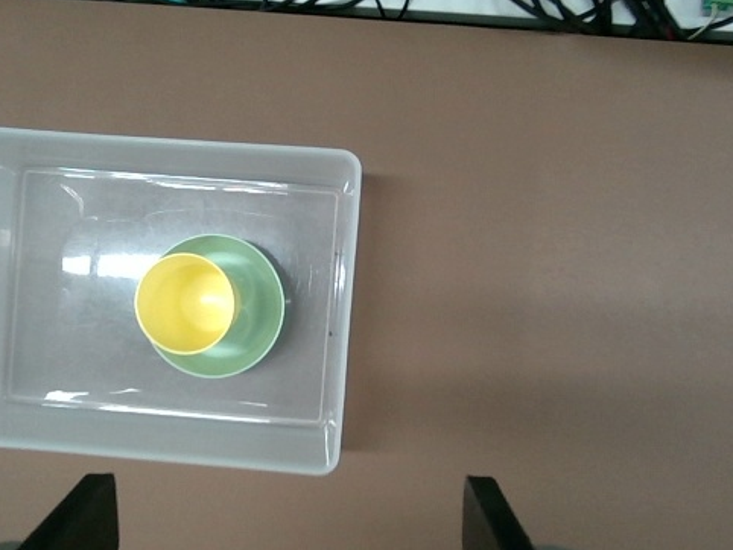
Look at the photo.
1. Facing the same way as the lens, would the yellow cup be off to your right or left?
left
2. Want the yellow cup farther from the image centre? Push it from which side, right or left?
right
